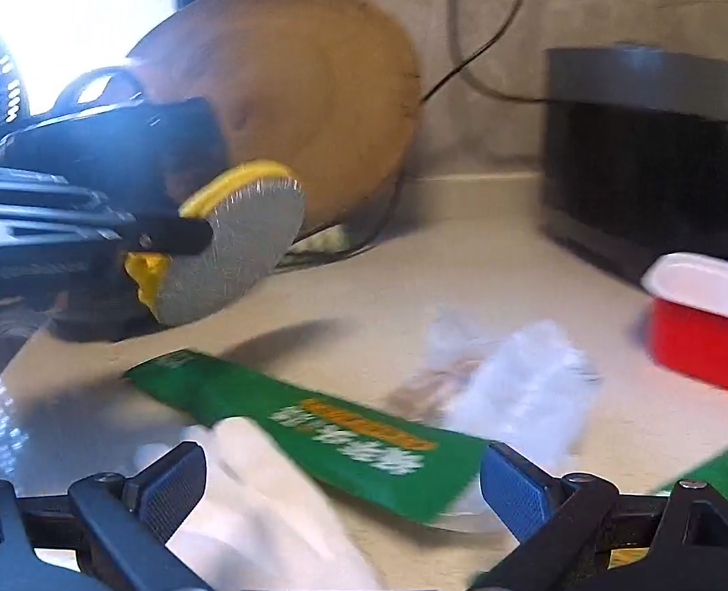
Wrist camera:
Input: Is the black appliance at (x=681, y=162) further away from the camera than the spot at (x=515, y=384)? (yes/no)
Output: yes
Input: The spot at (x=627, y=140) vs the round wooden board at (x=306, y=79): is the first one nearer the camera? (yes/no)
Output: yes
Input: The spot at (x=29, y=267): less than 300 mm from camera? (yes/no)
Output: yes
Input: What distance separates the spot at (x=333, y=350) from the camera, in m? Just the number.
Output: 0.371
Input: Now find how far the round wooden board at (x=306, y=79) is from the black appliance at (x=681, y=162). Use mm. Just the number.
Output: 388
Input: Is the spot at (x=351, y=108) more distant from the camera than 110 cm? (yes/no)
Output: no
